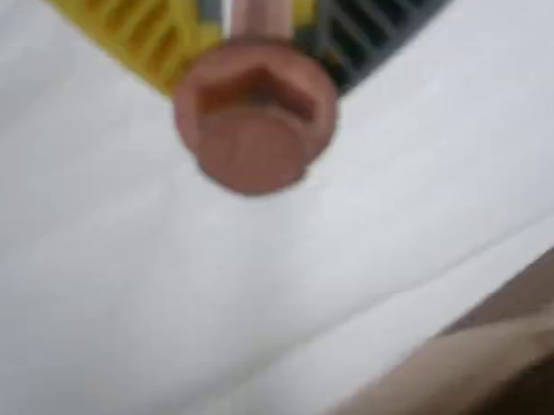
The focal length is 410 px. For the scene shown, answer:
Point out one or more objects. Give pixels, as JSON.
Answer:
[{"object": "white sheet", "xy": [165, 296]}, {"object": "copper bolt", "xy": [257, 116]}]

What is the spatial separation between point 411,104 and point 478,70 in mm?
28

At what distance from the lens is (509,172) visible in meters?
0.18

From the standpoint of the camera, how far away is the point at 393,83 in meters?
0.18

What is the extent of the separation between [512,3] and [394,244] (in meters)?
0.11

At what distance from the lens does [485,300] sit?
190 mm

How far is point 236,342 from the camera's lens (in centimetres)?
21.9

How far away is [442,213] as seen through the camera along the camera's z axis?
0.18 metres

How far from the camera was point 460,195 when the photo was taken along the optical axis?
182 mm

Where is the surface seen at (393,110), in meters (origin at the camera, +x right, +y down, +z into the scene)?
(0.050, -0.042, 0.178)

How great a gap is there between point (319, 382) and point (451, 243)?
9.7cm

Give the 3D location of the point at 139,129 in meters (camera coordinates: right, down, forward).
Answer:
(-0.068, -0.039, 0.201)

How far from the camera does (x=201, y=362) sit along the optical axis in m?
0.23

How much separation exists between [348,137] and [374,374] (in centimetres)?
11.8

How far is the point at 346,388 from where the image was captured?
0.697 feet
